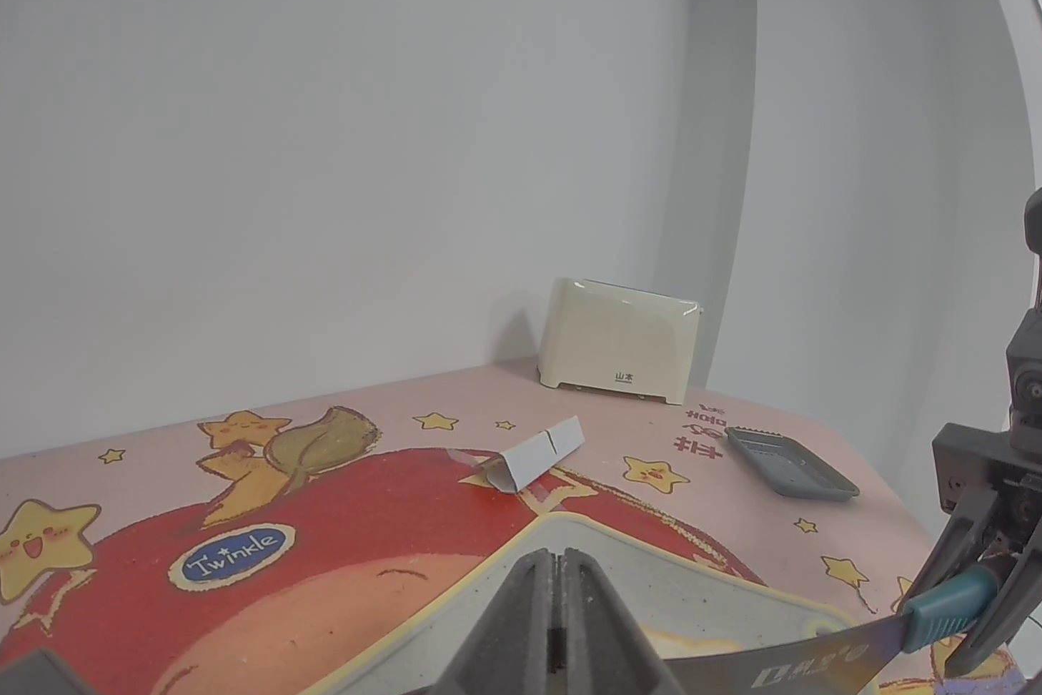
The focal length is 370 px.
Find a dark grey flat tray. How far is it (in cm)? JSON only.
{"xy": [790, 464], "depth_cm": 37.9}
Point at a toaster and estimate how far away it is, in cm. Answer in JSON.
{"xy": [617, 340], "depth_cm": 53.7}
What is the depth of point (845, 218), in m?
1.03
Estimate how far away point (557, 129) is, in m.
0.59
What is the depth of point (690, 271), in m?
1.27
